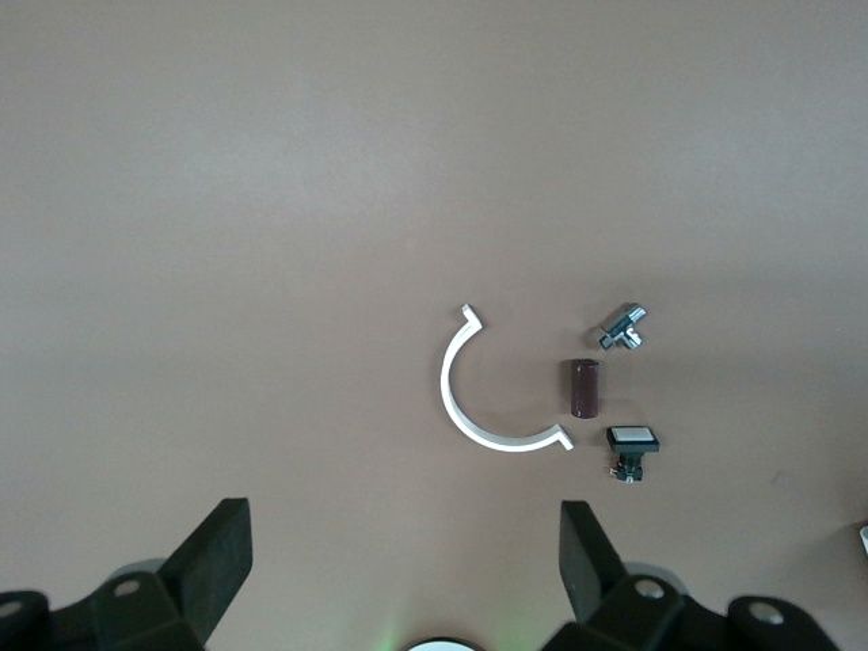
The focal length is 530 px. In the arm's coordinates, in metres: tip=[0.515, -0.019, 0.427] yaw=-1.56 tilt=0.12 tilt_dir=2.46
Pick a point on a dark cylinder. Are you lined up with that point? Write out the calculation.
Dark cylinder: at (583, 369)
Where the gripper would land: (459, 316)
Offset right in the image ~ 0.134 m
Offset up in the image ~ -0.055 m
Image right, in the arm's axes = (cos(yaw), sin(yaw)) = (cos(-1.56), sin(-1.56)) = (0.011, -1.000)
Image up, in the arm's axes = (-sin(yaw), cos(yaw)) = (1.000, 0.011)
Move = offset right * image right + offset up * image up = 0.134 * (0.011, -1.000) + (-0.055) * (1.000, 0.011) = (-0.054, -0.135) m
Target = tip + move = (0.515, -0.019) + (-0.054, -0.135) = (0.461, -0.154) m
Length of the move = sqrt((-0.054)**2 + (-0.135)**2) = 0.145 m
Lined up (within 0.02 m)? 0.145 >= 0.02, so no
